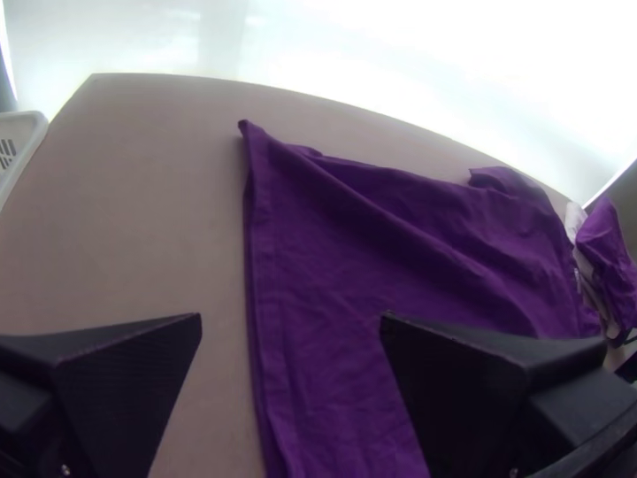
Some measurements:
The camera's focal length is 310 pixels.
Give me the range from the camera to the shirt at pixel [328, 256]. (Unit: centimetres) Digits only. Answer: 29.7
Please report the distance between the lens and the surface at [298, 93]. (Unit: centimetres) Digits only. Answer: 44.3
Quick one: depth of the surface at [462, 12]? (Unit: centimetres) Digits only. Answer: 40.3
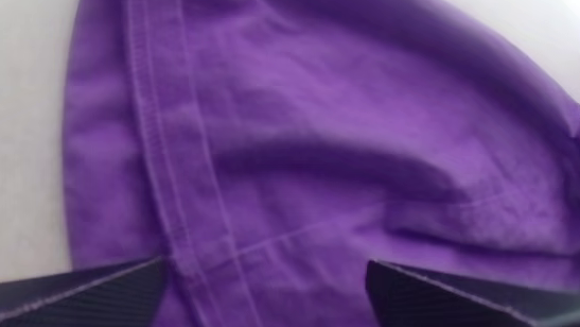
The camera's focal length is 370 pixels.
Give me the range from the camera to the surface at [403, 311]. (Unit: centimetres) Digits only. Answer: 8.6
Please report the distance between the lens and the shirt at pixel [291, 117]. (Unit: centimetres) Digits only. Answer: 12.7
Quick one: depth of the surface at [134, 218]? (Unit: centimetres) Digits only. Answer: 11.2
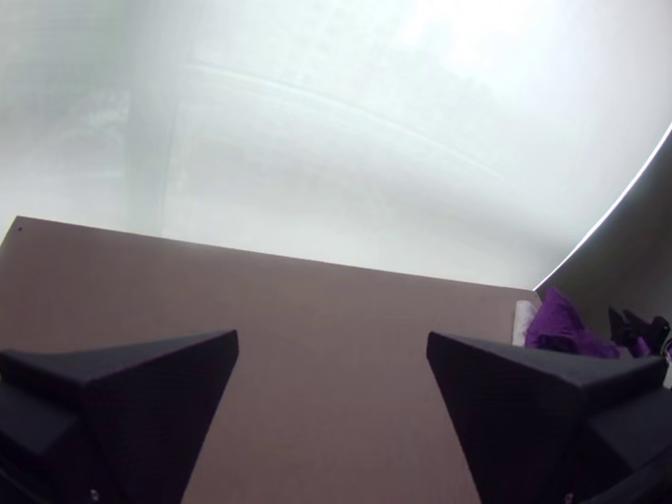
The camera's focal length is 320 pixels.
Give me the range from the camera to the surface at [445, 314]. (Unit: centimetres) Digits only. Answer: 58.0
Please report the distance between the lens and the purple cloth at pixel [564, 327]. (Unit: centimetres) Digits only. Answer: 54.9
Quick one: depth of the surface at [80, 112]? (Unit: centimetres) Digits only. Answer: 35.2
